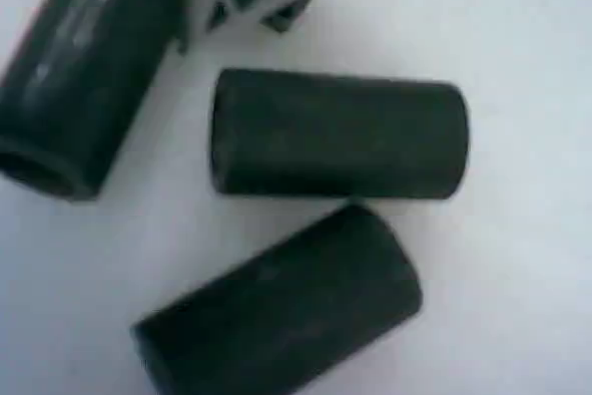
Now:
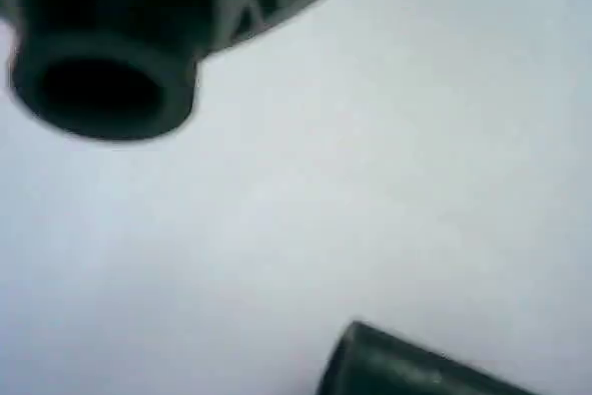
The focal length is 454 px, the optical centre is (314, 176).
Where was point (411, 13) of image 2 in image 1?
[511, 245]
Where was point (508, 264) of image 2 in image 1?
out of view
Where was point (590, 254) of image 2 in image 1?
out of view
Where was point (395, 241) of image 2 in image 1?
out of view
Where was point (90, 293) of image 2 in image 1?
out of view
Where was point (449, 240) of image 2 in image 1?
out of view
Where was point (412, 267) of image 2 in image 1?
out of view
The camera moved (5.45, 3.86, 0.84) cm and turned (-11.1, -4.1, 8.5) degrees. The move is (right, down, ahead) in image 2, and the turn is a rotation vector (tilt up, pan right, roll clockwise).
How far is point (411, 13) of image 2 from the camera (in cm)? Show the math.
In image 1: (511, 245)
Lens distortion: small
Corrected for the turn = (511, 245) rotated by (11.1, 4.1, -8.5) degrees = (552, 124)
Parallax in x = 552 - 411 = 141 px
Pixels from centre = 552 - 314 = 238 px
Depth = (focal length · move right - pixels from centre · move ahead) / parallax = (454 · 5.45 - 238 · 0.84) / 141 = (2474.3 - 199.92) / 141 = 2274.38 / 141 = 16.1 cm
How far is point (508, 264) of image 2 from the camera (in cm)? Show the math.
In image 1: out of view, so can't triangulate
Depth by eye ≈ 20.4 cm
